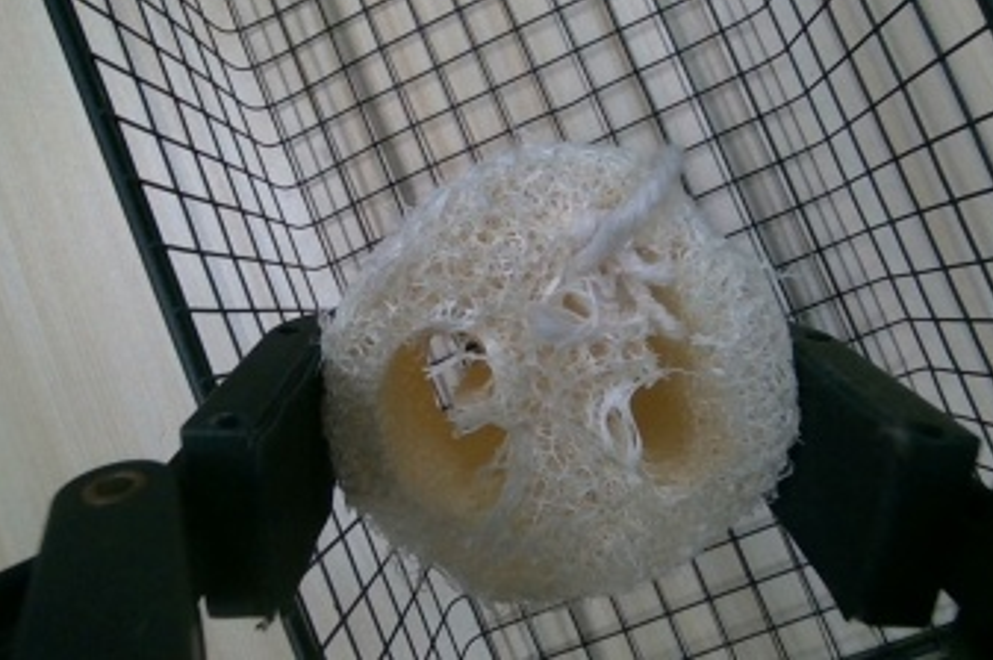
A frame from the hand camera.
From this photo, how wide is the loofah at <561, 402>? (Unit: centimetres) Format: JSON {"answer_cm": 5.2}
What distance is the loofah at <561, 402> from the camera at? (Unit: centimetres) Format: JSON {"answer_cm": 6.9}
